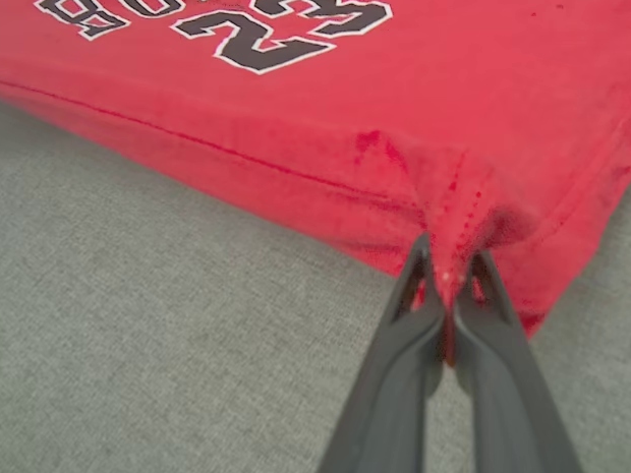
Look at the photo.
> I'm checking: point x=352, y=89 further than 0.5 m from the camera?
No
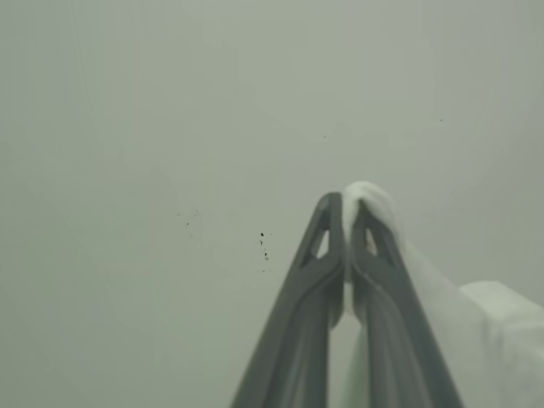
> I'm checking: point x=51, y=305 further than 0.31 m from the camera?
Yes
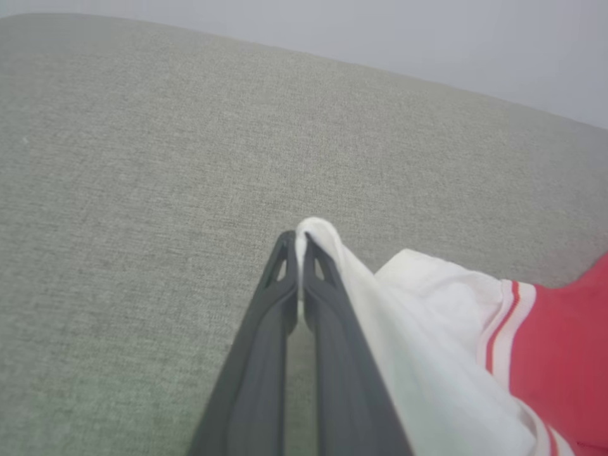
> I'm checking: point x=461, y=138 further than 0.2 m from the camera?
Yes
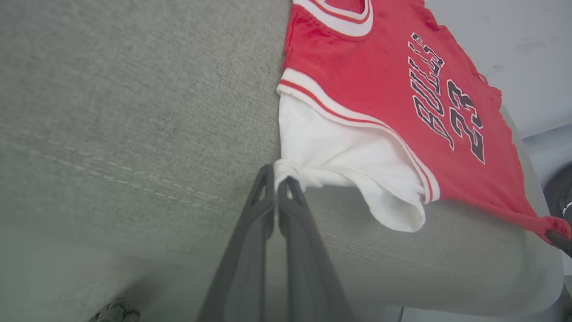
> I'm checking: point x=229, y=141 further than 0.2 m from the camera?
No
